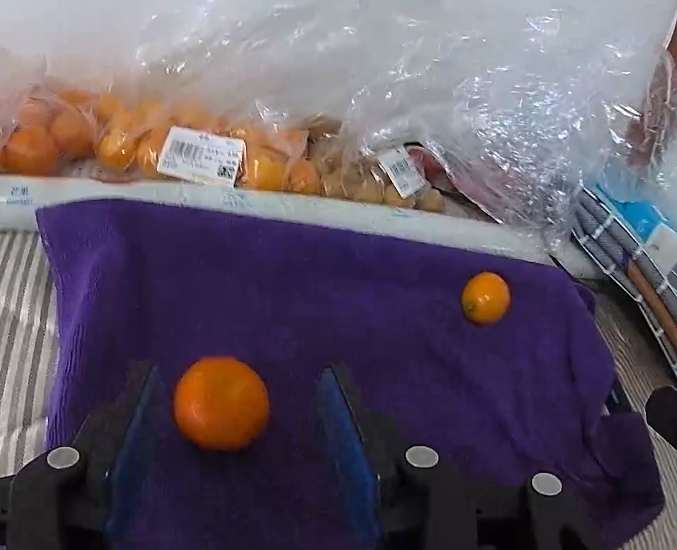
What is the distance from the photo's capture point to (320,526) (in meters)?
0.16

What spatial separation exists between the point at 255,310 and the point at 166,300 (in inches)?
1.89

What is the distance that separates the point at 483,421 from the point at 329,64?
0.921 feet

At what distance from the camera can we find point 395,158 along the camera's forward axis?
333 mm

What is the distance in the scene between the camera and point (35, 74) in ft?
0.84

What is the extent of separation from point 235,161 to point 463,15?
24.0 cm

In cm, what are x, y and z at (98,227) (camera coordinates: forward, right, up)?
(19.0, -11.7, 2.3)

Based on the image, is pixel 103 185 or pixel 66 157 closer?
pixel 103 185

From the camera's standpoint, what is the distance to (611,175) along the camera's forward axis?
1.042 ft

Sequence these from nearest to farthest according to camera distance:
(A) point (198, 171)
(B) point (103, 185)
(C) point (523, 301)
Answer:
(B) point (103, 185) → (A) point (198, 171) → (C) point (523, 301)

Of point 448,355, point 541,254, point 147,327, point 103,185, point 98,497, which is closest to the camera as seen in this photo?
point 98,497

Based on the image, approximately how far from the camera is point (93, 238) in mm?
187

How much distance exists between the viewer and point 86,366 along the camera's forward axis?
14.6cm

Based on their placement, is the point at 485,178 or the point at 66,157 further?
the point at 485,178

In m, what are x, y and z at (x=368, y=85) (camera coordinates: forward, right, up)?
(0.335, 0.030, 0.153)

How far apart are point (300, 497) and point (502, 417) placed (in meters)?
0.13

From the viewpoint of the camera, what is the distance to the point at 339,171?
324 mm

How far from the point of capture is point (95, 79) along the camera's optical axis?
0.904 feet

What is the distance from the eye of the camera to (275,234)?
0.24m

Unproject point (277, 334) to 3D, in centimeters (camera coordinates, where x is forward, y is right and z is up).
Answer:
(22.7, -3.2, -3.1)

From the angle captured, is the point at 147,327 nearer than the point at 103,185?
Yes

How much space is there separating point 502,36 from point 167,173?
11.61 inches

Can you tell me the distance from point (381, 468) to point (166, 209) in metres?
0.18
